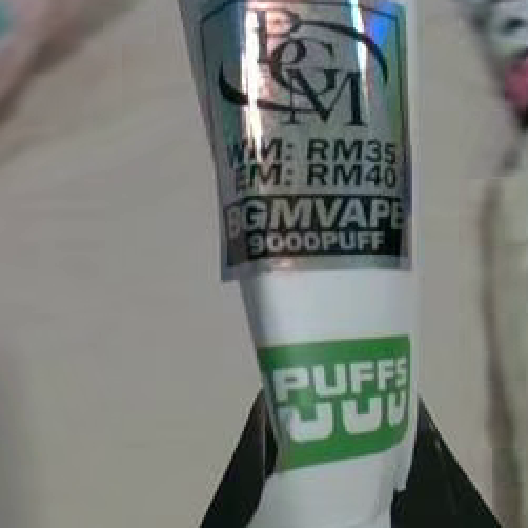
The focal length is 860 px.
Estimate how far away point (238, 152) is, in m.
0.073
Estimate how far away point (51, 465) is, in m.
0.405
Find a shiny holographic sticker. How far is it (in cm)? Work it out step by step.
Position in the image: (306, 59)
Opposite edges: (209, 131), (406, 122)
Apparent size = √((406 - 209)² + (131 - 122)²) = 197 px
Actual size ≈ 1.8 cm
Distance from the camera = focal length × actual size / apparent size = 860 × 1.8 / 197 = 7.9 cm
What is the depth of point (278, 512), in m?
0.068
